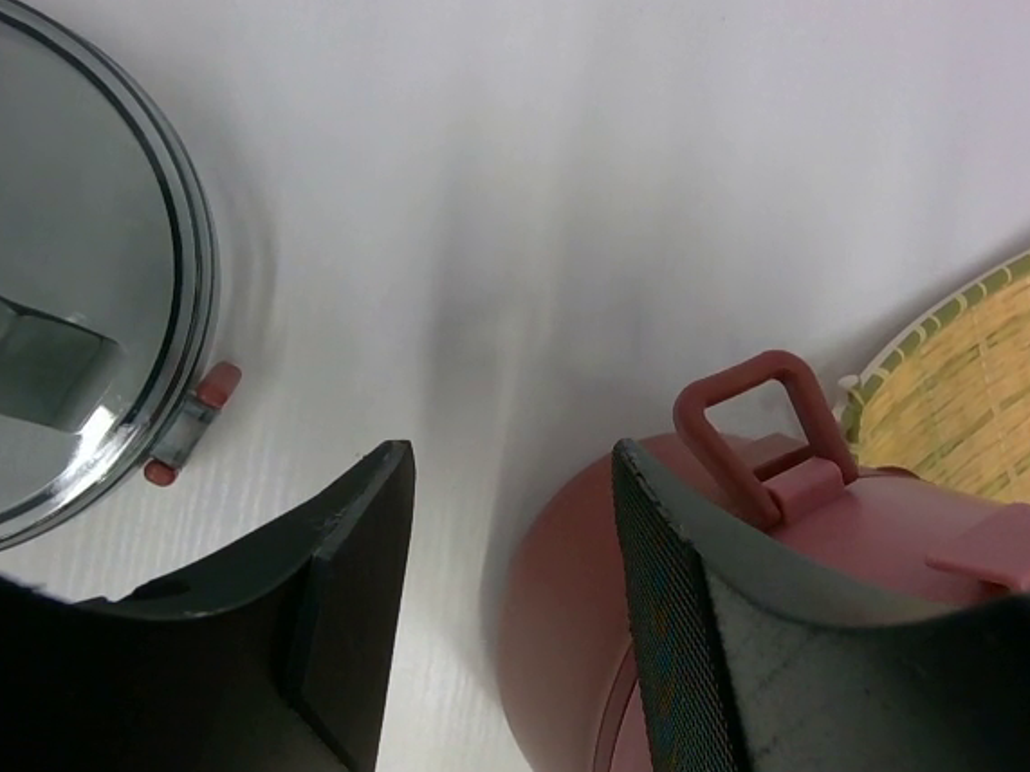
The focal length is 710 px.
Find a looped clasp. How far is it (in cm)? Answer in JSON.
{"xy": [765, 406], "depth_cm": 28.6}
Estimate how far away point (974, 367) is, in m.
0.318
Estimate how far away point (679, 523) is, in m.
0.097
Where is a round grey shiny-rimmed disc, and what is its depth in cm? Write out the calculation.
Location: (26, 258)
Edges: (67, 29), (67, 520)
Apparent span = 520 - 29 = 491 px
Real span ≈ 12.1 cm
Distance from the camera = focal length · real span / apparent span = 710 · 12.1 / 491 = 17.5 cm
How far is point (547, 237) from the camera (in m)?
0.248
